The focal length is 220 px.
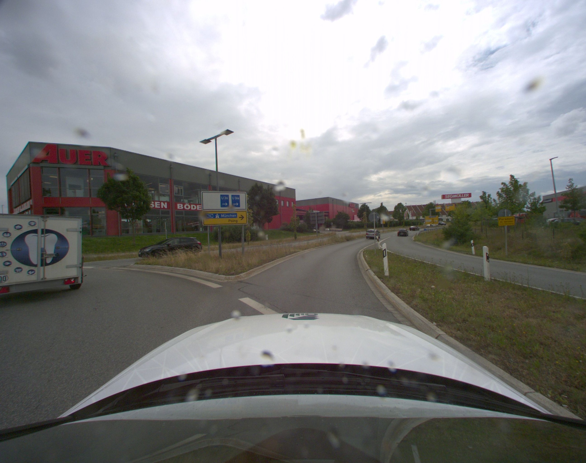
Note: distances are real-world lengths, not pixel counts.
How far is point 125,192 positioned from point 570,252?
34.4 meters

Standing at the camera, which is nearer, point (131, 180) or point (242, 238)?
point (131, 180)

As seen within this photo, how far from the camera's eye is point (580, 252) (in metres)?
12.3

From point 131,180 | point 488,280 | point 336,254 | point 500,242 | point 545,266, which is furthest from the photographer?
point 131,180

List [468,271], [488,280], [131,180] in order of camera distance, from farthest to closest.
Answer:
[131,180] > [468,271] > [488,280]

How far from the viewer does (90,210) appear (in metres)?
26.0

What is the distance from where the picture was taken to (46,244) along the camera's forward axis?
5.18 metres

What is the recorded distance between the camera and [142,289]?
6277mm

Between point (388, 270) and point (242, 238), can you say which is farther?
point (242, 238)

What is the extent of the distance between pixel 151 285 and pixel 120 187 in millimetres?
20382

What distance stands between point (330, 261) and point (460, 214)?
35816 millimetres

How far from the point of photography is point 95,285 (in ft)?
23.4

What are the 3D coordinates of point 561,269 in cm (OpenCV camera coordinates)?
(1140, 167, 947)

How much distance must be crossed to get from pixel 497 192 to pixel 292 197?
42.2m

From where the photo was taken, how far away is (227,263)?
911 cm

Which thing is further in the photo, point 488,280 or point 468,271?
point 468,271

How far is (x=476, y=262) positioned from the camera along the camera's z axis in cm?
1137

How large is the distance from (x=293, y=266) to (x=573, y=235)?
18.3 meters

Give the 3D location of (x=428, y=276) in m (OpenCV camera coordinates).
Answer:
(4.24, 1.47, 7.08)

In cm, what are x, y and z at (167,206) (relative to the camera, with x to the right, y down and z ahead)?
(-1906, -348, 3221)

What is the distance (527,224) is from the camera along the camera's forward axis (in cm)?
2533

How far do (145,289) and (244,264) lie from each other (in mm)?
3690

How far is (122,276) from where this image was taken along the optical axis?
28.6 feet
